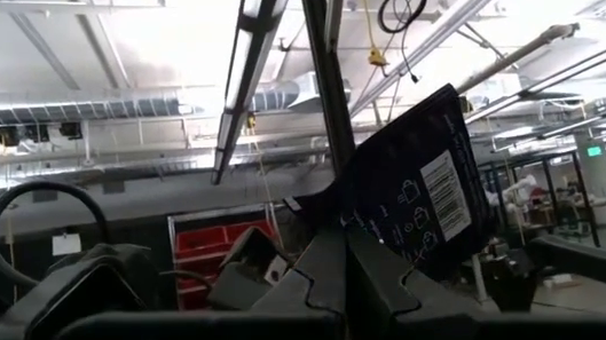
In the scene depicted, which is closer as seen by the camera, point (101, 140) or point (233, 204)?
point (101, 140)

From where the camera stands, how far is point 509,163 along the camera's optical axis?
511.0cm

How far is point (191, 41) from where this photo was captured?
10.590ft

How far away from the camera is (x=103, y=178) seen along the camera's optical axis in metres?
4.54

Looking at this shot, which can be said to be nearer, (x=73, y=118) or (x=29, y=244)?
(x=73, y=118)

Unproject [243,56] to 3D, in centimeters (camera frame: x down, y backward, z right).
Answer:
(-65.4, -215.9, -34.3)

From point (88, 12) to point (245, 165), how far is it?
9.093 feet

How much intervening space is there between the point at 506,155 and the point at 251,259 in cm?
564.7

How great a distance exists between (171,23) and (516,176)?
15.449 feet

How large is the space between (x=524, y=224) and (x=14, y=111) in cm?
604.9

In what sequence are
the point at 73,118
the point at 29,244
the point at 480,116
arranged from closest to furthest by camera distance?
the point at 73,118, the point at 29,244, the point at 480,116

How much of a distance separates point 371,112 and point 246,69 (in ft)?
10.21

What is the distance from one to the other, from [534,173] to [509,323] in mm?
5962

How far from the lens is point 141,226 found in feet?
14.24

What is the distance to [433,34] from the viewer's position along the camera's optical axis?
3.24 metres

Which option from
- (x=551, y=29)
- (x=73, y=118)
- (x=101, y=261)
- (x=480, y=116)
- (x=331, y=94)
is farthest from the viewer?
(x=480, y=116)

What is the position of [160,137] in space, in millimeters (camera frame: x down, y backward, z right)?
(-374, -4371, -1663)

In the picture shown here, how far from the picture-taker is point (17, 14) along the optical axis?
2763mm

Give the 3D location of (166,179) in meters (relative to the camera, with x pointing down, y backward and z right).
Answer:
(0.119, -4.762, -1.742)

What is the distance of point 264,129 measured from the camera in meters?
4.84

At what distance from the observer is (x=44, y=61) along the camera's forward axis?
325.6 centimetres

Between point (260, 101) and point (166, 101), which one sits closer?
point (166, 101)

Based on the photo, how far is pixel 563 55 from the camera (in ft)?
13.01
